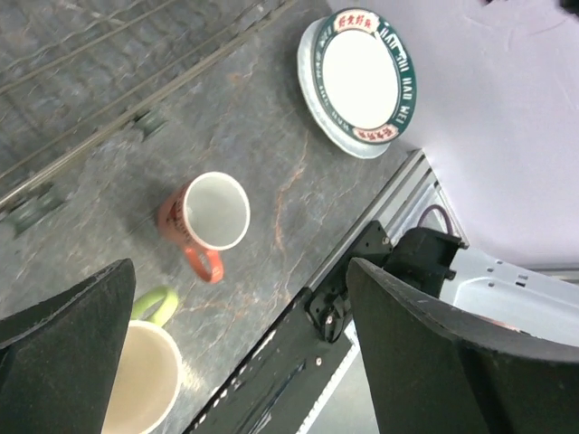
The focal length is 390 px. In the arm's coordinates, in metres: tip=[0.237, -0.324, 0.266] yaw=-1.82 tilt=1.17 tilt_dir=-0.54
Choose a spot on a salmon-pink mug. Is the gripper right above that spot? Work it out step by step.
Salmon-pink mug: pixel (204, 214)
Where the gripper would land: (88, 286)
Gap right in the image ≈ 0.092 m
Gap up in the image ≈ 0.068 m
Image right, in the arm's axes = (cos(yaw), sin(yaw)) = (cos(-1.82), sin(-1.82)) = (-0.247, -0.969)
Image up, in the arm's axes = (-sin(yaw), cos(yaw)) = (0.969, -0.247)
Move = gap right × image right + gap up × image up = 0.092 × (-0.247, -0.969) + 0.068 × (0.969, -0.247) = (0.043, -0.106) m
New position = tip + move = (0.237, -0.324) + (0.043, -0.106) = (0.280, -0.430) m
Length of the move = √(0.043² + (-0.106)²) = 0.114 m
Lined up (within 0.02 m)? 0.114 ≥ 0.02, so no
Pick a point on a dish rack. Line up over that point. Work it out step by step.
Dish rack: pixel (4, 81)
Where the gripper would land: (88, 286)
Gap right in the image ≈ -0.084 m
Gap up in the image ≈ 0.176 m
Image right, in the arm's axes = (cos(yaw), sin(yaw)) = (cos(-1.82), sin(-1.82)) = (-0.247, -0.969)
Image up, in the arm's axes = (-sin(yaw), cos(yaw)) = (0.969, -0.247)
Move = gap right × image right + gap up × image up = -0.084 × (-0.247, -0.969) + 0.176 × (0.969, -0.247) = (0.191, 0.038) m
New position = tip + move = (0.237, -0.324) + (0.191, 0.038) = (0.428, -0.286) m
Length of the move = √(0.191² + 0.038²) = 0.195 m
Lined up already (within 0.02 m)? 0.195 ≥ 0.02, so no
